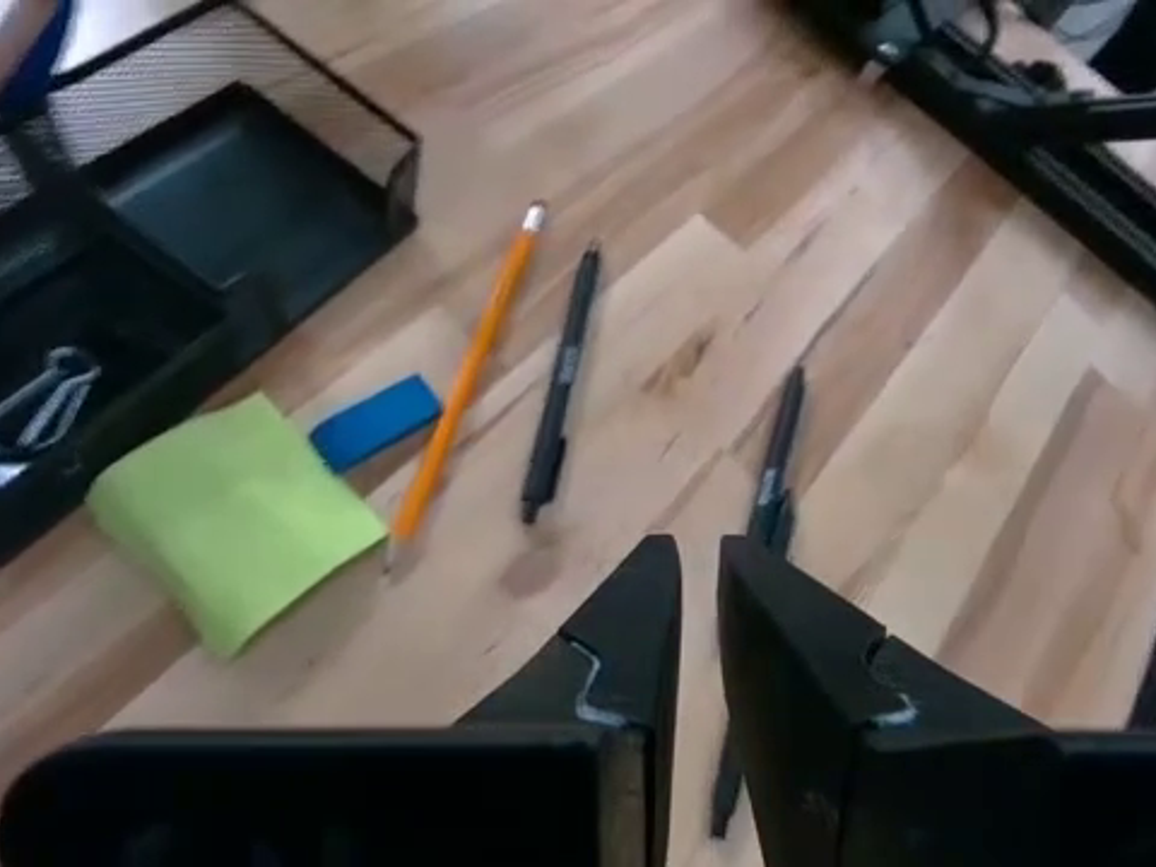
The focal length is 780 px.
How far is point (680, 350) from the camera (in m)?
0.368
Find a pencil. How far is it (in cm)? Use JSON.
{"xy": [413, 506], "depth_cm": 29.7}
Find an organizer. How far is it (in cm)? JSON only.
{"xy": [242, 208], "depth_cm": 32.9}
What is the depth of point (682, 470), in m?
0.342
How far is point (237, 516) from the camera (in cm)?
26.7
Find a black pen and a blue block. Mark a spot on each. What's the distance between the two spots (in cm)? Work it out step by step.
Black pen: pixel (547, 456), depth ≈ 32.0 cm
Blue block: pixel (376, 422), depth ≈ 30.4 cm
Offset in the image plane ≈ 6.6 cm
Depth offset = 32.0 - 30.4 = 1.6 cm
Distance = sqrt(offset in the image plane^2 + depth offset^2) = sqrt(6.6^2 + 1.6^2) = 6.8 cm
